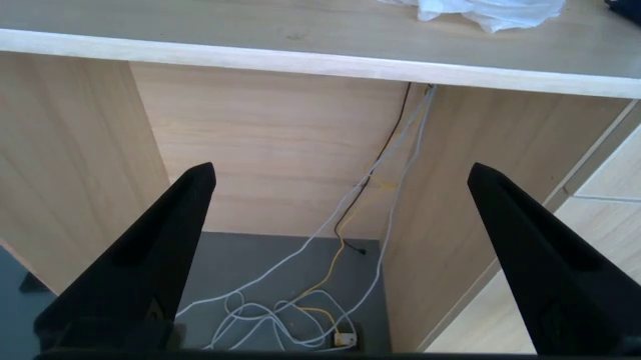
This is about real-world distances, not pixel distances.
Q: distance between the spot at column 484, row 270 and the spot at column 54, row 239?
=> Roughly 76.7cm in a straight line.
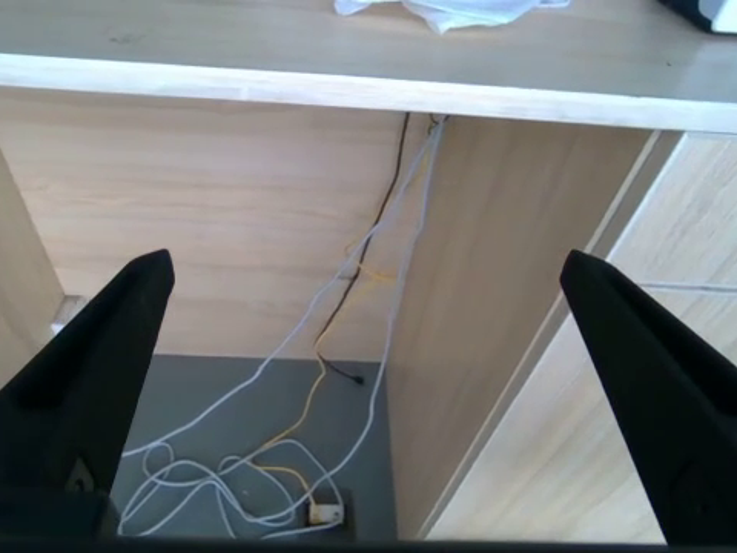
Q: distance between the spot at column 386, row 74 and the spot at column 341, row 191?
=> Roughly 64.5cm in a straight line.
